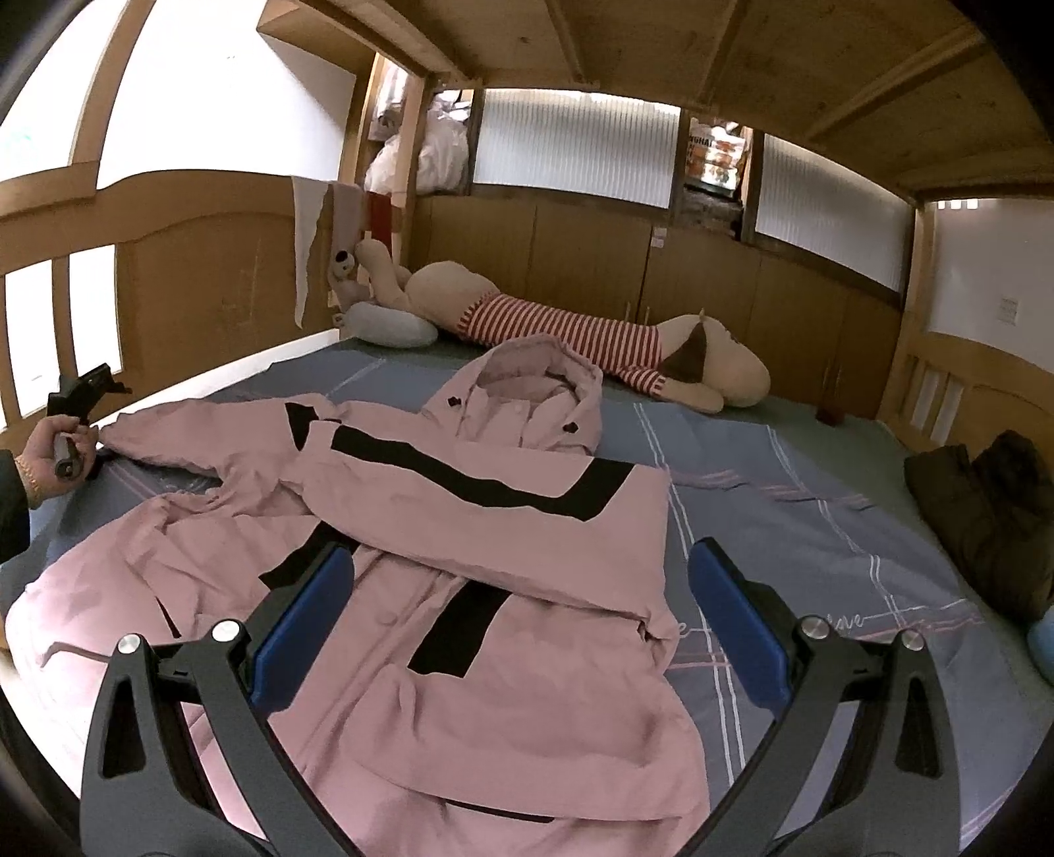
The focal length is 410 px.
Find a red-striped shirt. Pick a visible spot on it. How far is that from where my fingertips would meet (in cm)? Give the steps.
Where the fingertips would meet: pixel (527, 544), depth ≈ 12.9 cm
Red-striped shirt: pixel (627, 349), depth ≈ 101.9 cm
Ahead = object depth − fingertip depth = 101.9 − 12.9 = 89.0 cm
Right of the fingertips ≈ 26.5 cm
Down from the fingertips ≈ -24.7 cm
Distance = √(ahead² + right² + down²) = √(89.0² + 26.5² + (-24.7)²) = 96.1 cm
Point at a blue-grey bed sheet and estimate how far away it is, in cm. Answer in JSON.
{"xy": [843, 560], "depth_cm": 43.3}
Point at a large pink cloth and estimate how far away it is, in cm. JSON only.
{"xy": [565, 724], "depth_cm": 20.6}
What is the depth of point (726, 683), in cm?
28.0
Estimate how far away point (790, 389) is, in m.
1.235
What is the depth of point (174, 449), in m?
0.426
